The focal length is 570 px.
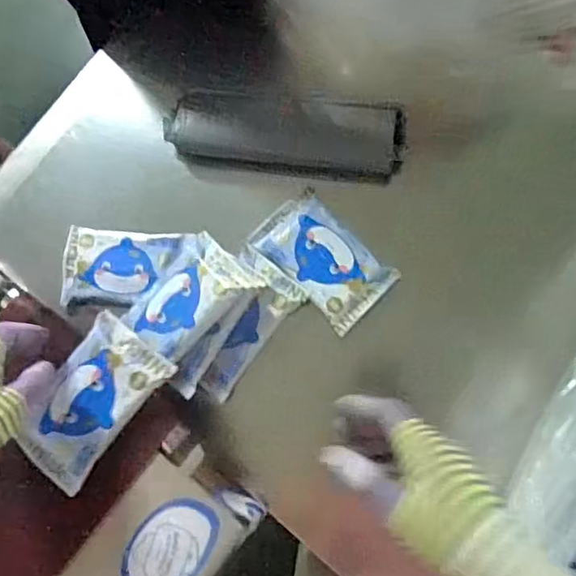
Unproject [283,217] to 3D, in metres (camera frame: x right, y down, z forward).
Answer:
(-0.005, -0.074, 0.598)

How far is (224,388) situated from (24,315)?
0.203 m

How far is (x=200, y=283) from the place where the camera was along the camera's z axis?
555 mm

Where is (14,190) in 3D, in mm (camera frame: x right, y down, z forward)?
(-312, -111, 661)

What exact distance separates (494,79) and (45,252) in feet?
1.814

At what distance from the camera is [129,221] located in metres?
0.690

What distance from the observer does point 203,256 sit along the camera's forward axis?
1.853ft

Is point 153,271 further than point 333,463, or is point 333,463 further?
point 153,271

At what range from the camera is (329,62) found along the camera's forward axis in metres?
0.665

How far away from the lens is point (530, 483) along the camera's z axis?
1.386 ft

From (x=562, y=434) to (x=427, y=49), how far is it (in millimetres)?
436

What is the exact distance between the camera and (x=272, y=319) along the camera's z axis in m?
0.569

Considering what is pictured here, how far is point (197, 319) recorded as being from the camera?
21.53 inches

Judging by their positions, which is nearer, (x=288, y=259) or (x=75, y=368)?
(x=75, y=368)

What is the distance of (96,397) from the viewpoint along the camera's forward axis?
504mm

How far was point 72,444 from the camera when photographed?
50.0 centimetres

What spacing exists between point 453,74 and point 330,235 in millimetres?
245

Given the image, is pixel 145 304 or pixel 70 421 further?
pixel 145 304

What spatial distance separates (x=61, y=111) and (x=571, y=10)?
548 mm

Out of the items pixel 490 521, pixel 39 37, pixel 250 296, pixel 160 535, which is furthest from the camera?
pixel 39 37

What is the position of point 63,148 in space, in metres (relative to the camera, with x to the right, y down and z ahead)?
(-0.255, -0.159, 0.659)

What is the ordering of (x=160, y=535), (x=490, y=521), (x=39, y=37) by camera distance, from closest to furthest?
(x=490, y=521) → (x=160, y=535) → (x=39, y=37)

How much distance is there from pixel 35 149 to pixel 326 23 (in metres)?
0.360
